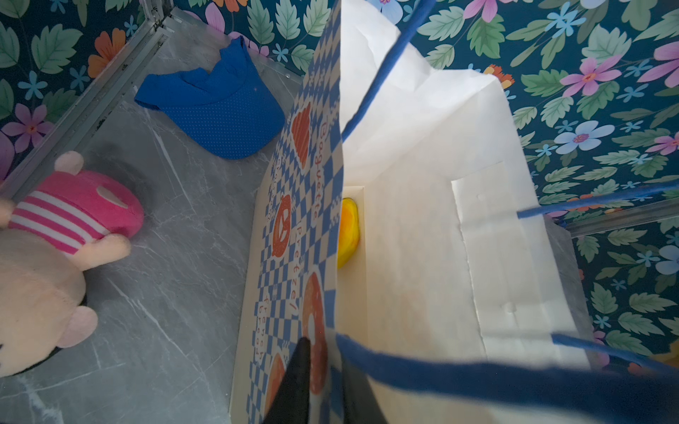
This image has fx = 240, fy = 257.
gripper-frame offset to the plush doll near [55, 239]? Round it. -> It's 25 centimeters left, 3 centimeters down and 12 centimeters forward in the gripper's frame.
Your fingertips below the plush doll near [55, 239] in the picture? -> Yes.
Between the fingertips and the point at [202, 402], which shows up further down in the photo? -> The point at [202, 402] is further down in the photo.
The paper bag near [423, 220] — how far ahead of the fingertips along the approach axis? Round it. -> I'd say 13 centimeters.
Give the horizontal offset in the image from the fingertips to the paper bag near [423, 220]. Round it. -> Just about 9 centimeters right.
